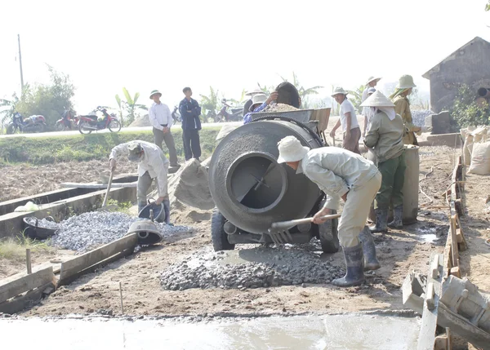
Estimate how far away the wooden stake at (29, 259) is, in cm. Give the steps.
Edges: (27, 248), (29, 274)
Physical span ≈ 25.9 cm
Apparent span = √((29 - 27)² + (274 - 248)²) = 26 px
Focal length ≈ 640 px
Depth = focal length · physical span / apparent span = 640 · 25.9 / 26 = 637.5 cm
